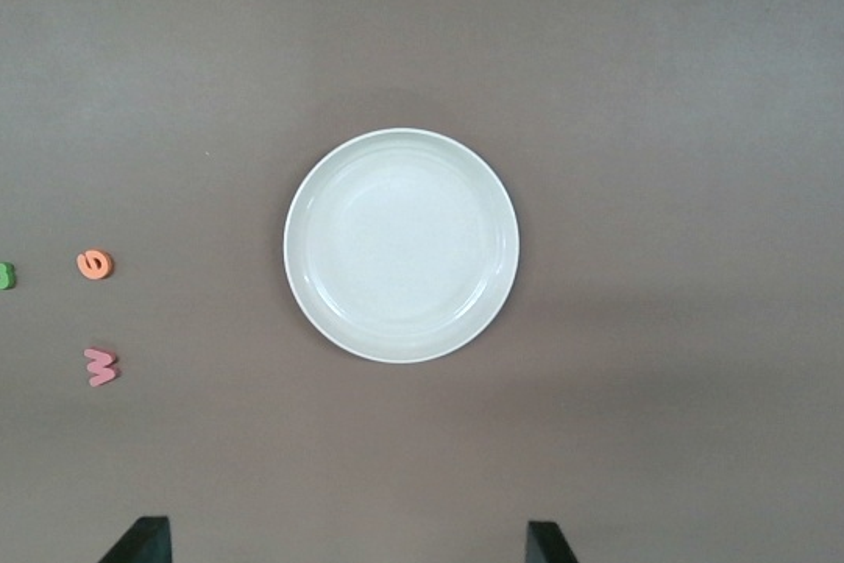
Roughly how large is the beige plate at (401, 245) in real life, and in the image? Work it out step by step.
True size ~ 20.0 cm
Opposite edges: (283, 246), (520, 246)
Size in the image = 520 - 283 = 237 px
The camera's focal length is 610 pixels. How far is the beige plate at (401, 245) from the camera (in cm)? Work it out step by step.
Distance from the camera = focal length * true size / size in the image = 610 * 20.0 / 237 = 51.5 cm
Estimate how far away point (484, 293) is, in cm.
53.0
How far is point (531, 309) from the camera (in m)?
0.549
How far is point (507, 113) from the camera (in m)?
0.508
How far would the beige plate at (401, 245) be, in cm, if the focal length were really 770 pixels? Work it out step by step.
Distance from the camera = focal length * true size / size in the image = 770 * 20.0 / 237 = 65.0 cm
